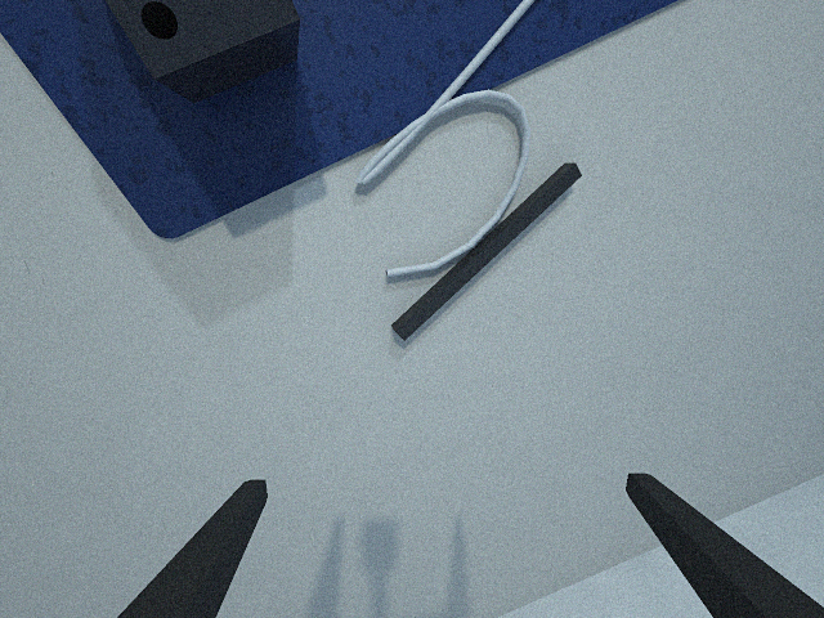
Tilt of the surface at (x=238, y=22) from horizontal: 0°
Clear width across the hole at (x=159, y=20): 0.5 inches
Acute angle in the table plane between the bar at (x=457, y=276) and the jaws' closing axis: 40°
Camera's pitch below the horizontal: 63°
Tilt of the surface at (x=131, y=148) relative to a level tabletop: 0°
